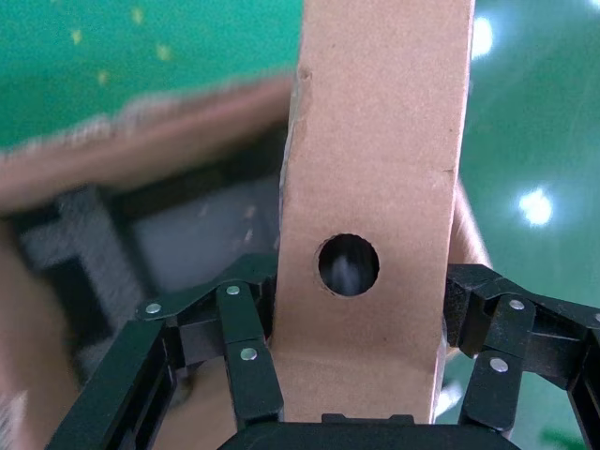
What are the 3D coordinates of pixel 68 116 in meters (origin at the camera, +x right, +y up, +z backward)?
(-0.282, 0.132, -0.515)

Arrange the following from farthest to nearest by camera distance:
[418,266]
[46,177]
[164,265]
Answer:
[164,265]
[46,177]
[418,266]

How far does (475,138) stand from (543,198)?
166 millimetres

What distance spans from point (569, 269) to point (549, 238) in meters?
0.071

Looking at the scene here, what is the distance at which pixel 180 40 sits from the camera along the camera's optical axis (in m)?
0.548

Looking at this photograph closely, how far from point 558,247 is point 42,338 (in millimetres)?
772

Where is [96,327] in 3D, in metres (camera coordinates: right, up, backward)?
(-0.247, -0.125, -0.508)

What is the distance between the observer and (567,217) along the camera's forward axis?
69.7 centimetres

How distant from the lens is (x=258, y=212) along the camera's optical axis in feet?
1.931

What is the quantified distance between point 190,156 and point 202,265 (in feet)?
0.513

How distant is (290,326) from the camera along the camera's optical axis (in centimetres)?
12.3

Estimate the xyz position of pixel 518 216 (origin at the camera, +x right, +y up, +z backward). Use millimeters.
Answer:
(375, 15, -676)

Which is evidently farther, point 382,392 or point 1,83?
point 1,83

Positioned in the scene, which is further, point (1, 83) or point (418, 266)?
point (1, 83)

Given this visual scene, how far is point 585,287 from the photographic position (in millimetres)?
706

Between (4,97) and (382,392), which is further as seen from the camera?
(4,97)

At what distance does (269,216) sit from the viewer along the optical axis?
59.1cm

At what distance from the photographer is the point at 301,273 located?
0.122 m

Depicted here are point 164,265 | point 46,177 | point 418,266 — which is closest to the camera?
point 418,266

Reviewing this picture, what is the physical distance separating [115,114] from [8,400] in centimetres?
33.5

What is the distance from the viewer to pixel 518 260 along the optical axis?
67.7cm

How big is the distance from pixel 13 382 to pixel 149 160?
0.243 metres

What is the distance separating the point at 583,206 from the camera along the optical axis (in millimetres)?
704
